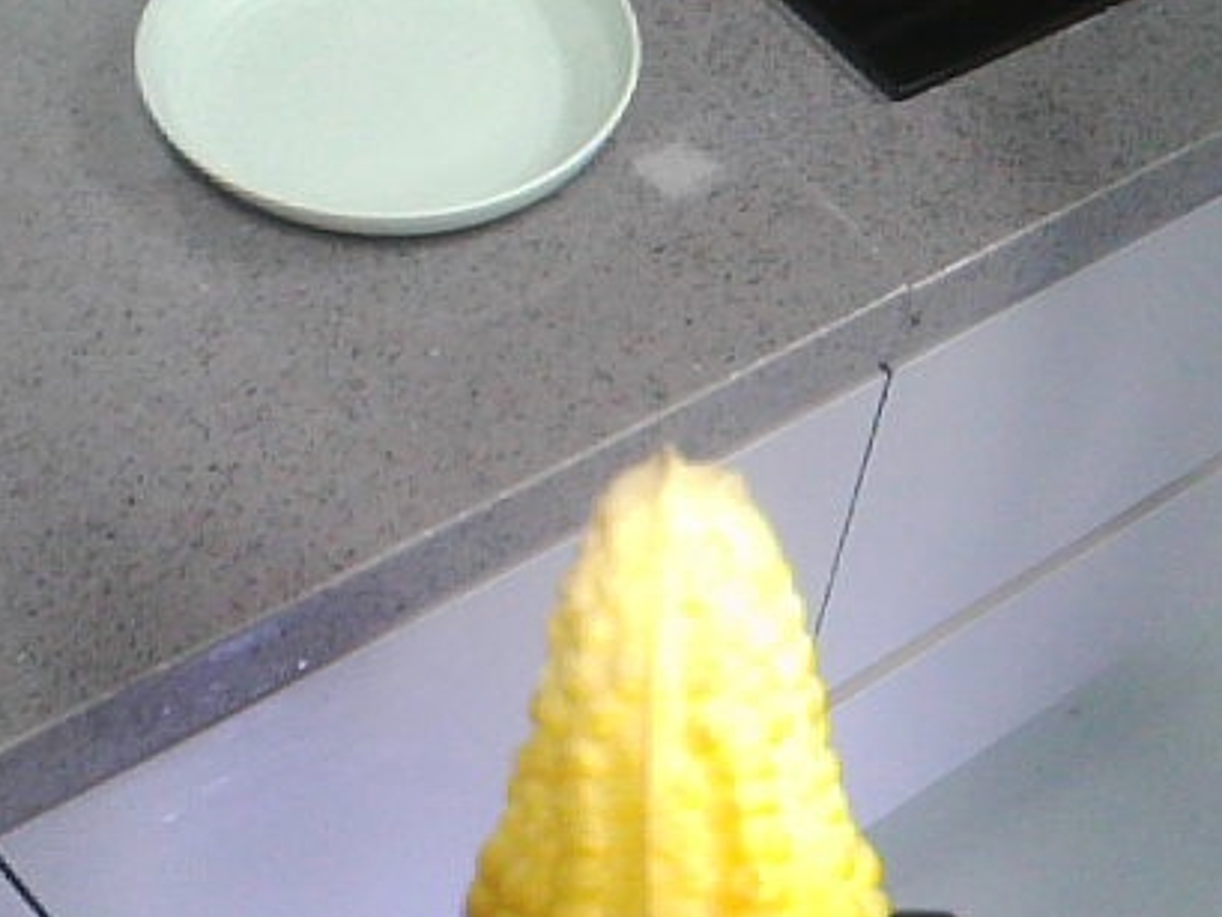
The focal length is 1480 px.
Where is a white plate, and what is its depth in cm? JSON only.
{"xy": [357, 114], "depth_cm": 60.0}
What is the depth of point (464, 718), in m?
0.629
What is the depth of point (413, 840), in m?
0.691
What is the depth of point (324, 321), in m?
0.550
